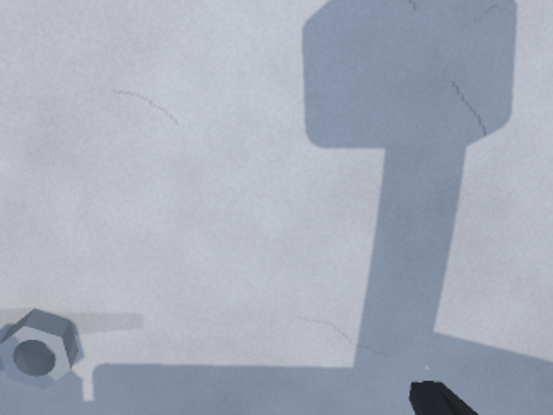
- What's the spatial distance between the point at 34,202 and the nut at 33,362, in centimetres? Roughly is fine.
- ~4 cm
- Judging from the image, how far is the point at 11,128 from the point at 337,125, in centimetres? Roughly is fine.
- ~7 cm
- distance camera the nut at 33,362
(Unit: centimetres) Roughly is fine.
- ~15 cm
